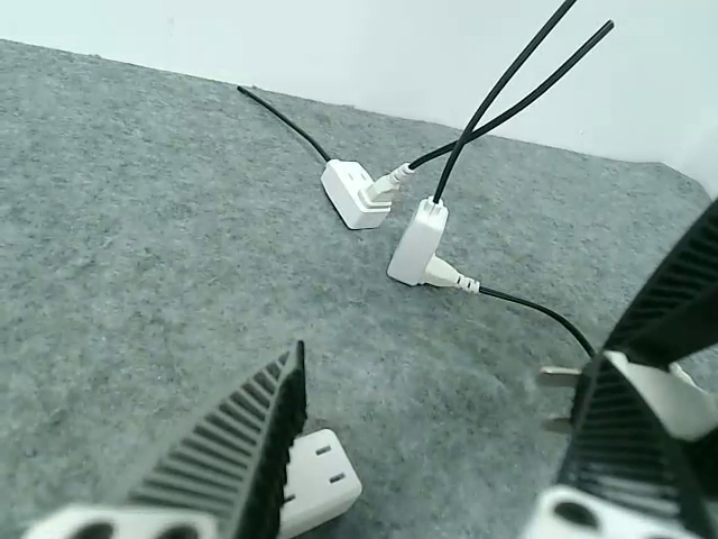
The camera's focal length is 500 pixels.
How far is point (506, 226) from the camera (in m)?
0.425
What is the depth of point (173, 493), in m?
0.080
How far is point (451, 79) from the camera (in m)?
0.505
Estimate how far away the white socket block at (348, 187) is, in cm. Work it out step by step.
Physical size ≈ 5.8 cm
Edges: (329, 161), (377, 226)
Apparent size = √((377 − 329)² + (226 − 161)²) = 81 px
Depth = focal length × physical size ÷ apparent size = 500 × 5.8 ÷ 81 = 35.8 cm
